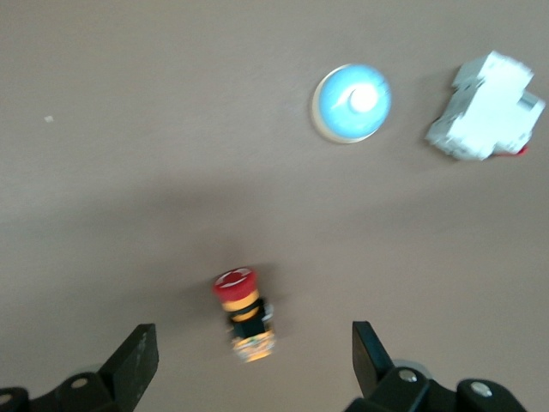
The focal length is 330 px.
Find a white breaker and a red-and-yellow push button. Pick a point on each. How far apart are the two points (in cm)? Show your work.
White breaker: at (484, 107), depth ≈ 27.2 cm
Red-and-yellow push button: at (244, 313), depth ≈ 28.7 cm
Gap in the image plane ≈ 26.5 cm
Depth gap = 28.7 − 27.2 = 1.5 cm
Distance = √(gap in the image plane² + depth gap²) = √(26.5² + 1.5²) = 26.5 cm
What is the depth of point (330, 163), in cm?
30.2
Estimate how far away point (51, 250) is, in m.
0.288
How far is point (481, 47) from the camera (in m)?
0.298
